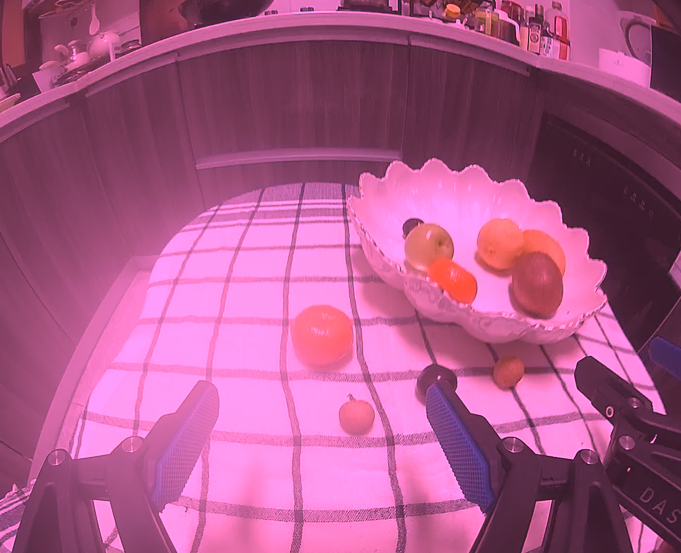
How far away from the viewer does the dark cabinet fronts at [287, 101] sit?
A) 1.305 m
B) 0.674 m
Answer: B
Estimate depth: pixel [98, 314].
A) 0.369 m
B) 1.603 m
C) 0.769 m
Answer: C
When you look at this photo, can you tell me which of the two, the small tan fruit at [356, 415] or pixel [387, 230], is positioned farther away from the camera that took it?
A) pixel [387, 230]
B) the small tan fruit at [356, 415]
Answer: A
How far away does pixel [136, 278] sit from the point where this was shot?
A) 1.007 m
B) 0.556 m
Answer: A
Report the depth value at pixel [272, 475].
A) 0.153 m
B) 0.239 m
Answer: A
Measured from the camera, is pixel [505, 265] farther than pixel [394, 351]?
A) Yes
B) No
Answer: A
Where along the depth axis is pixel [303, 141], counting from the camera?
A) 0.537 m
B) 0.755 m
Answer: B
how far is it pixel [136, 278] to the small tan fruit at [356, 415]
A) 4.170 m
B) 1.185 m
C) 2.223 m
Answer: B
